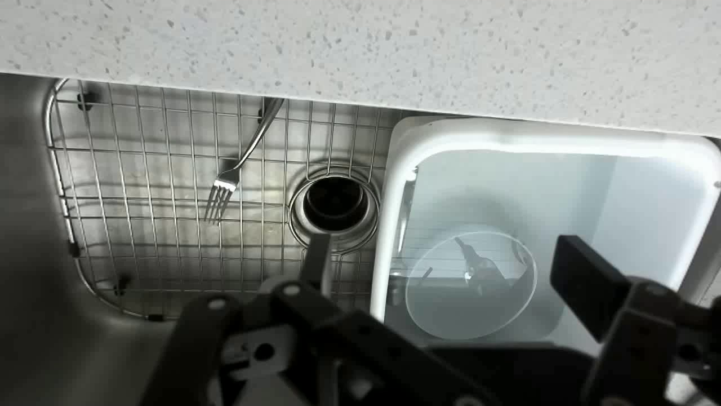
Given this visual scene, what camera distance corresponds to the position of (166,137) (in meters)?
0.483

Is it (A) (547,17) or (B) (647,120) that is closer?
(A) (547,17)

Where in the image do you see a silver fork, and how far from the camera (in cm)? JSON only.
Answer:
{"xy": [247, 152], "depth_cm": 49.5}

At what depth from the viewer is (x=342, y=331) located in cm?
9.0

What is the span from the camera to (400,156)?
0.353 metres

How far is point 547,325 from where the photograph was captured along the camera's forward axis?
0.620m

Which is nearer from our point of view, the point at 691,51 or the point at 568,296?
the point at 568,296

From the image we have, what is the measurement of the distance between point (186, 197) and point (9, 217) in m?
0.171

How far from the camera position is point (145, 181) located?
0.505m

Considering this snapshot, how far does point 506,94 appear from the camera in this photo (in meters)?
0.283

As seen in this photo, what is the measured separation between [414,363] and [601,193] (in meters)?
0.543

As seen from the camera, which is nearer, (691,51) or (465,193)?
(691,51)

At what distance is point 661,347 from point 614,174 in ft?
1.635

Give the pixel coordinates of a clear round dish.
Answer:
(470, 332)

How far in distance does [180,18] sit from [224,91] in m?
0.045

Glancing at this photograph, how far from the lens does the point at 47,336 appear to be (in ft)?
1.568

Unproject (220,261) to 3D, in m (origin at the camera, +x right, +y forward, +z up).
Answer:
(-0.198, 0.572, -0.079)

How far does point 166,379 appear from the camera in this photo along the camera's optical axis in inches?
3.27

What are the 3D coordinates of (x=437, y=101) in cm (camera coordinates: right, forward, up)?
(5.0, 28.0, 7.0)
